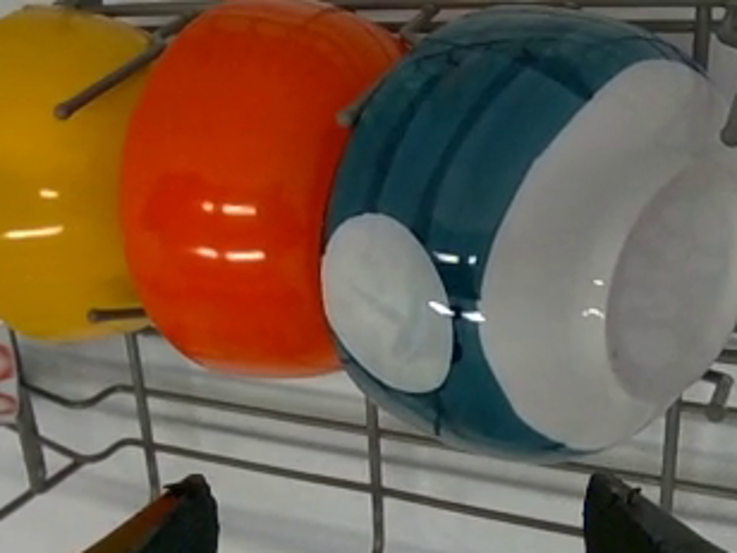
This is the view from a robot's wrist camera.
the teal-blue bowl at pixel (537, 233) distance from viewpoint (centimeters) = 19
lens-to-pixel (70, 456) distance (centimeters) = 42
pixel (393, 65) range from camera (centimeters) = 22
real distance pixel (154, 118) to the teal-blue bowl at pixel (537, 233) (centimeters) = 10
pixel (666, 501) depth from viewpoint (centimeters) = 32
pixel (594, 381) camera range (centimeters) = 20
